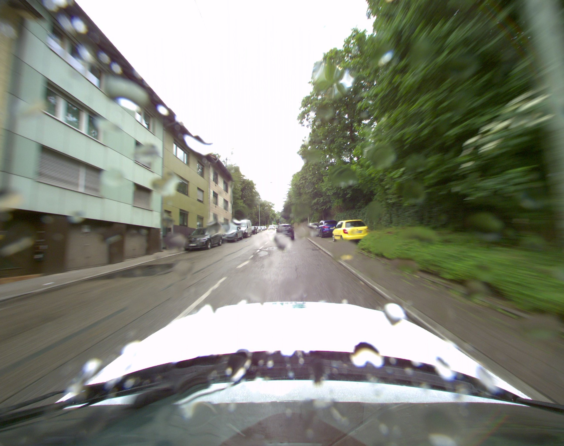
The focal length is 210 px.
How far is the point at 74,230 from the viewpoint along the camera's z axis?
914 cm

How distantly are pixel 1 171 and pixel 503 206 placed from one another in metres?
13.3

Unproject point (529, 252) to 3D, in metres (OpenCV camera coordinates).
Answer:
(4.19, 0.52, 3.64)

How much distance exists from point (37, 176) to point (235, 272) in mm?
7937

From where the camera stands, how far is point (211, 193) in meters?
24.9

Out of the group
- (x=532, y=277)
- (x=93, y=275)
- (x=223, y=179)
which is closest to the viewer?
(x=532, y=277)

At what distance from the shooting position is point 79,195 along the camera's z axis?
9.04 meters

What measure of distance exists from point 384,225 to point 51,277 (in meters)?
15.8

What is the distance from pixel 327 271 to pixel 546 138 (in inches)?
199

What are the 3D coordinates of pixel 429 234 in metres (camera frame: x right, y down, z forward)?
(4.82, 0.42, 7.10)

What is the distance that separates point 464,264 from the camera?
154 inches

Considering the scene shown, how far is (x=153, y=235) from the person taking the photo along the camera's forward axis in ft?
45.7

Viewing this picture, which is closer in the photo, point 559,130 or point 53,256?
point 559,130

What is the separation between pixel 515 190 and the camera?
372 cm

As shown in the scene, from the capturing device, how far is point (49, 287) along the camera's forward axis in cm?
607

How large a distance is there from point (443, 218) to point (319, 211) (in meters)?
26.1

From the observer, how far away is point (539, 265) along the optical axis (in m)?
3.12

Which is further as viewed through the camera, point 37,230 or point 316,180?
point 316,180

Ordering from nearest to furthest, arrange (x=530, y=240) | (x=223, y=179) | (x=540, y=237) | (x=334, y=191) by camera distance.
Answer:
(x=530, y=240)
(x=540, y=237)
(x=334, y=191)
(x=223, y=179)

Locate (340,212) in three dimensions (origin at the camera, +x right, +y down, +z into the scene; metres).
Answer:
(6.66, -1.13, 25.94)

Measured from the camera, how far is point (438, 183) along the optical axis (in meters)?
6.62

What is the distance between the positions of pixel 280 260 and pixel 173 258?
614 centimetres

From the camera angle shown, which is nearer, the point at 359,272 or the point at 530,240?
the point at 530,240
